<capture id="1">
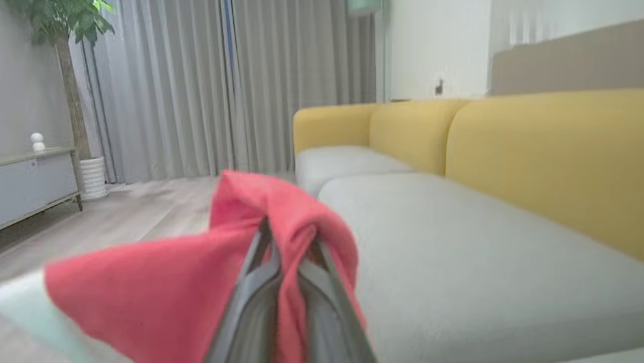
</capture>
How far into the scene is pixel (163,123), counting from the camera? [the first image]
329 cm
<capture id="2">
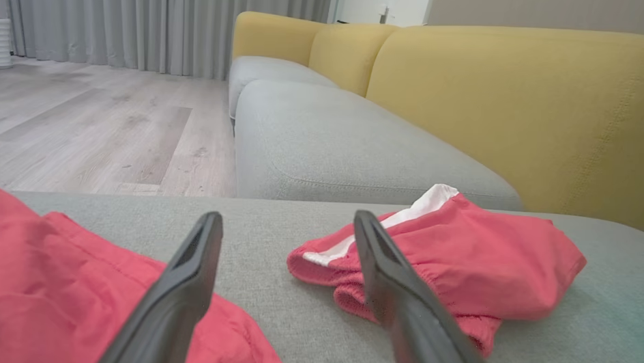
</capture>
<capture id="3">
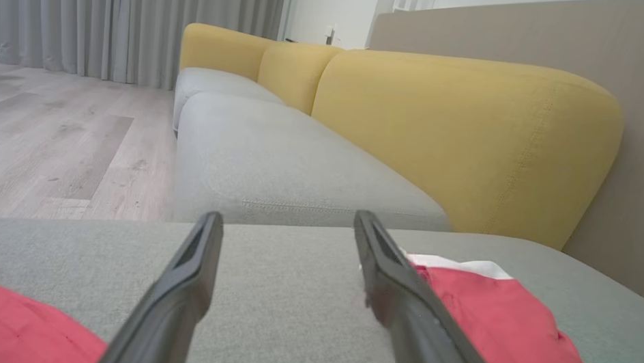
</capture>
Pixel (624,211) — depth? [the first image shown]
79 cm
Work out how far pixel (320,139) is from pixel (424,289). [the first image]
218 cm
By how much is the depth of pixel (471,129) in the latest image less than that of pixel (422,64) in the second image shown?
43 cm
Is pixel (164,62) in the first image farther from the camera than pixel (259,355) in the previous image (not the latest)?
yep
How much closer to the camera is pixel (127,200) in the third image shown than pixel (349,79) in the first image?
244 cm
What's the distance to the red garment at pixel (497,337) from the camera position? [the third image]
25 cm
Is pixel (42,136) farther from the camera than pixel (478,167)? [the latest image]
yep
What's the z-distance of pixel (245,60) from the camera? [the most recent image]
255 cm
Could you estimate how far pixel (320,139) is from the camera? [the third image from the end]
272 cm
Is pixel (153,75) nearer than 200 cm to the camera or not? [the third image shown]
nope
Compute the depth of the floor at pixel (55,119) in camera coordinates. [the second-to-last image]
149 cm
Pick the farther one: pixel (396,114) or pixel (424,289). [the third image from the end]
pixel (396,114)
